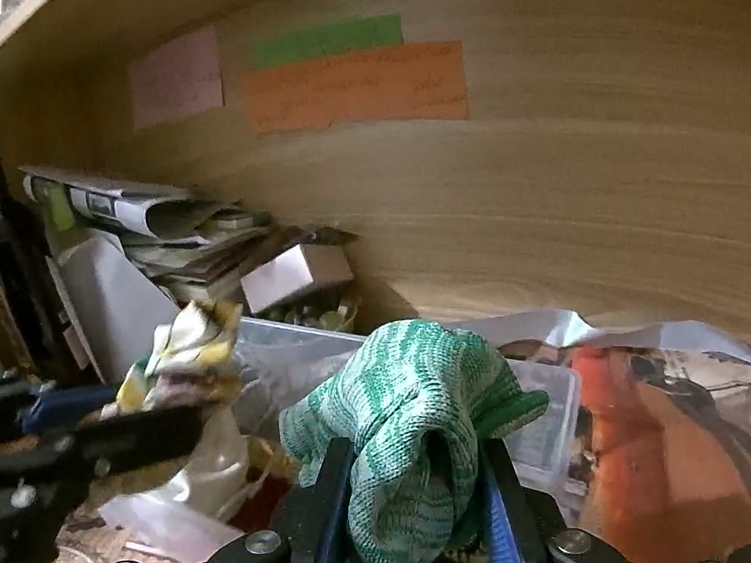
Query: What's the grasp width for the small white box @ [304, 270]?
Result: 3.8 cm
Query: depth of the green-and-white knitted cloth @ [427, 389]
Result: 9.1 cm
Query: Quick question, how long is the small white box @ [304, 270]?
Result: 9.4 cm
Query: Let me know the depth of the small white box @ [304, 270].
Result: 36.2 cm
Query: Work out how far the green-and-white knitted cloth @ [427, 389] is from the small white box @ [304, 270].
Result: 29.3 cm
Query: i need the depth for the dark bottle @ [17, 280]
Result: 28.9 cm
